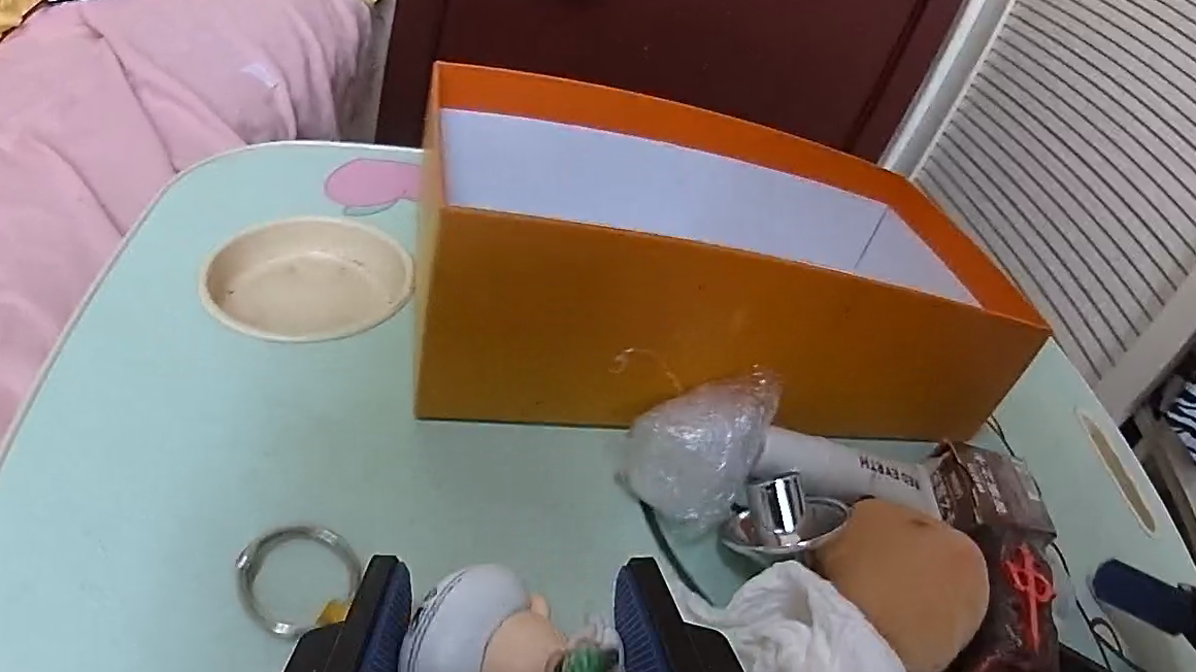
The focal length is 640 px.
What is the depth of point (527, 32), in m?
0.77
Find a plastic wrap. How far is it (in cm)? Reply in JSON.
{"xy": [692, 452], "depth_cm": 15.1}
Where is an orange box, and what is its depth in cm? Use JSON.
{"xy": [617, 253], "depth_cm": 14.3}
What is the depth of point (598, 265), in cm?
14.5
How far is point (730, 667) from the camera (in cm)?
8.3
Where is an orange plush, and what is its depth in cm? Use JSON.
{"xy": [898, 564], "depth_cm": 13.8}
